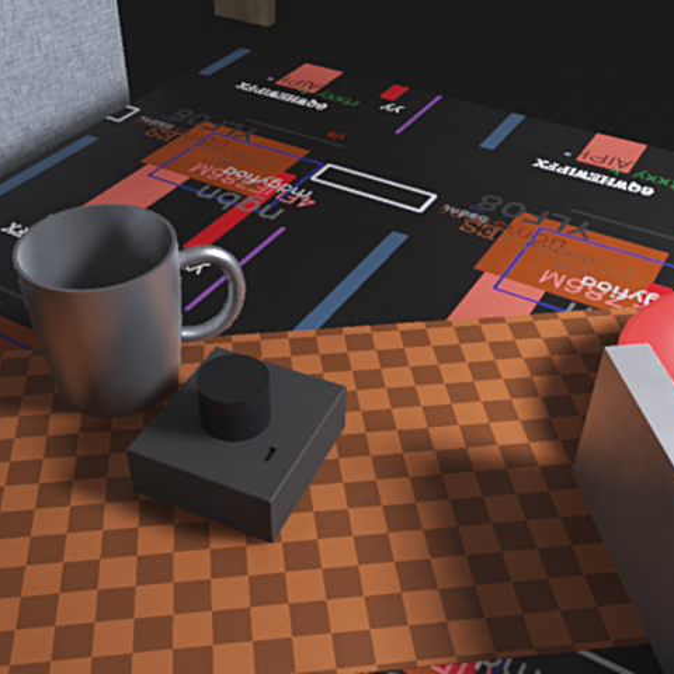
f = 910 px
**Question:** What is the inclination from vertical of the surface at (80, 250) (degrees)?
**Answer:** 2

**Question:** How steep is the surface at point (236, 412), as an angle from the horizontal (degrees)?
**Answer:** 90

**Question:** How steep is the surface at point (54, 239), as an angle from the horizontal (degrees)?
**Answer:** 89

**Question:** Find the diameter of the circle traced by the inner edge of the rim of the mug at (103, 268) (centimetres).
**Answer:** 8

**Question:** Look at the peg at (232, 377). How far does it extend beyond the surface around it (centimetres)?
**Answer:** 3

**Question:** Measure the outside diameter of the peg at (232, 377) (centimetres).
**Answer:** 4

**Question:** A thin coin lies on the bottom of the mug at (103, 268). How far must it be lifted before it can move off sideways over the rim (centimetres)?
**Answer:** 9

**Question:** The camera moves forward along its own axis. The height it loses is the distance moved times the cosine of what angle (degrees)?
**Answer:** 51

